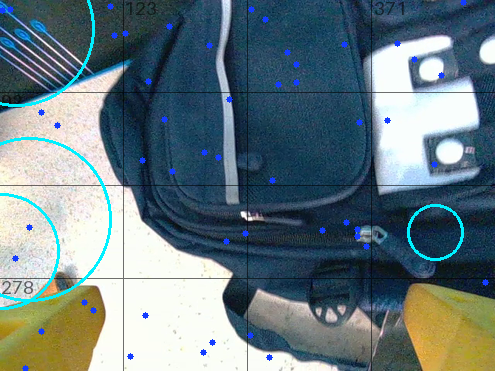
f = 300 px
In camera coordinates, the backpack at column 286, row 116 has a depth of 22.3 centimeters.
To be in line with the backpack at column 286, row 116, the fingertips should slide 2.6 centimeters to the right.
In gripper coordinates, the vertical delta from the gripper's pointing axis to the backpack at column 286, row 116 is 2.1 centimeters up.
